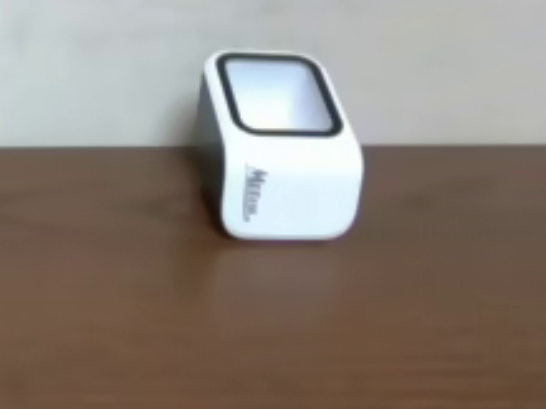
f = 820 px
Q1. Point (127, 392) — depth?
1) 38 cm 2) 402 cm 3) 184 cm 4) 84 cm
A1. 1

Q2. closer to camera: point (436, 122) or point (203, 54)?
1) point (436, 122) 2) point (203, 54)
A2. 2

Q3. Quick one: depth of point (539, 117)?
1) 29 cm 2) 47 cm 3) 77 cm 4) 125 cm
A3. 3

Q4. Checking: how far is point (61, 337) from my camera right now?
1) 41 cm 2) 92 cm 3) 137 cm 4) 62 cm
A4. 1

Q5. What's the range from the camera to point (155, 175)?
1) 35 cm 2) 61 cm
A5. 2

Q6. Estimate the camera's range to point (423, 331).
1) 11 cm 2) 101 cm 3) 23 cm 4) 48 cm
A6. 4

